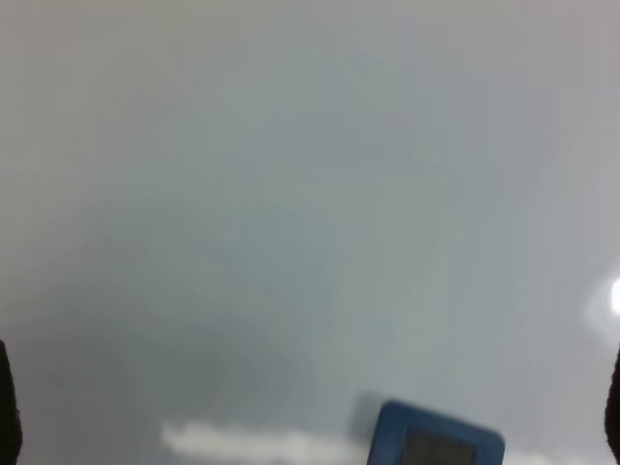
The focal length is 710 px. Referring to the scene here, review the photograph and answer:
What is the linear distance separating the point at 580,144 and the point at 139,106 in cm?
23.4

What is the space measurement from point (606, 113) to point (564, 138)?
0.027 meters

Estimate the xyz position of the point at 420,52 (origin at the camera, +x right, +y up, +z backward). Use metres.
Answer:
(0.062, 0.101, -0.398)

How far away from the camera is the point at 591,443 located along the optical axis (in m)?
0.320

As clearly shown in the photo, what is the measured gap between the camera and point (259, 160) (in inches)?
14.86

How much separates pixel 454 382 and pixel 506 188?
103mm

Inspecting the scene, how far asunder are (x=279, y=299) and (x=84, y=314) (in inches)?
3.83

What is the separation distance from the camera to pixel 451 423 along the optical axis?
299 millimetres

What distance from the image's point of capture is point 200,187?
372 millimetres

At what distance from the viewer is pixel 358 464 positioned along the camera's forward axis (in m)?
0.323

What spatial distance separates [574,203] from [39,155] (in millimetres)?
279

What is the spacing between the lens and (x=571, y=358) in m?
0.336

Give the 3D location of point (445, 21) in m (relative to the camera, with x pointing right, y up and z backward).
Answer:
(0.076, 0.119, -0.404)

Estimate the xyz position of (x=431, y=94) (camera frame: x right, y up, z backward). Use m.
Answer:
(0.066, 0.075, -0.388)

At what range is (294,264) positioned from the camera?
358 millimetres

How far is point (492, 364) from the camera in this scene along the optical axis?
1.106 feet

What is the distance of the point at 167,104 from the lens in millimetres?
385
